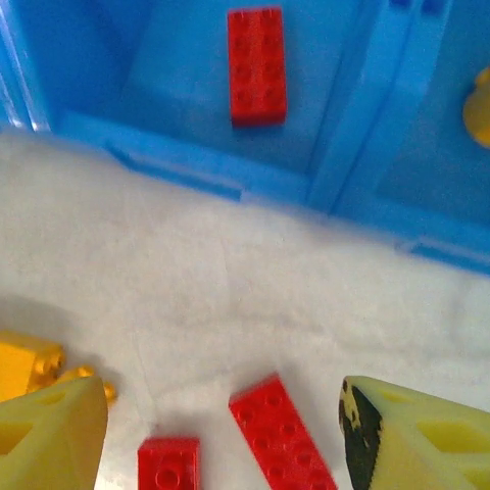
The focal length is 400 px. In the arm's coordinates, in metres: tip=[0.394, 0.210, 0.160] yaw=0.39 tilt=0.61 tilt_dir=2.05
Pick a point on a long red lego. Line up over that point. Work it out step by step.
Long red lego: pixel (169, 459)
Spot straight below the gripper: (235, 341)
Offset right in the image ≈ -0.036 m
Offset up in the image ≈ -0.061 m
Image right, in the arm's axes = (cos(yaw), sin(yaw)) = (cos(0.39), sin(0.39)) = (0.925, 0.380)
Image up, in the arm's axes = (-sin(yaw), cos(yaw)) = (-0.380, 0.925)
Move = offset right × image right + offset up × image up = -0.036 × (0.925, 0.380) + (-0.061) × (-0.380, 0.925) = (-0.010, -0.070) m
Goal = tip + move = (0.394, 0.210) + (-0.010, -0.070) = (0.384, 0.140) m
Distance to move = √((-0.010)² + (-0.070)²) = 0.071 m
Lined up before moving (within 0.02 m)? 0.071 ≥ 0.02, so no
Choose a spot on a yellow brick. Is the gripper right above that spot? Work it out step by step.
Yellow brick: pixel (8, 364)
Spot straight below the gripper: (235, 341)
Offset right in the image ≈ -0.122 m
Offset up in the image ≈ -0.010 m
Image right, in the arm's axes = (cos(yaw), sin(yaw)) = (cos(0.39), sin(0.39)) = (0.925, 0.380)
Image up, in the arm's axes = (-sin(yaw), cos(yaw)) = (-0.380, 0.925)
Move = offset right × image right + offset up × image up = -0.122 × (0.925, 0.380) + (-0.010) × (-0.380, 0.925) = (-0.109, -0.056) m
Goal = tip + move = (0.394, 0.210) + (-0.109, -0.056) = (0.285, 0.154) m
Distance to move = √((-0.109)² + (-0.056)²) = 0.123 m
Lined up (within 0.02 m)? 0.123 ≥ 0.02, so no
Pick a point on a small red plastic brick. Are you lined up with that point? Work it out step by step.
Small red plastic brick: pixel (283, 446)
Spot straight below the gripper: (235, 341)
Offset right in the image ≈ 0.024 m
Offset up in the image ≈ -0.052 m
Image right, in the arm's axes = (cos(yaw), sin(yaw)) = (cos(0.39), sin(0.39)) = (0.925, 0.380)
Image up, in the arm's axes = (-sin(yaw), cos(yaw)) = (-0.380, 0.925)
Move = offset right × image right + offset up × image up = 0.024 × (0.925, 0.380) + (-0.052) × (-0.380, 0.925) = (0.042, -0.039) m
Goal = tip + move = (0.394, 0.210) + (0.042, -0.039) = (0.436, 0.171) m
Distance to move = √(0.042² + (-0.039)²) = 0.057 m
Lined up (within 0.02 m)? 0.057 ≥ 0.02, so no
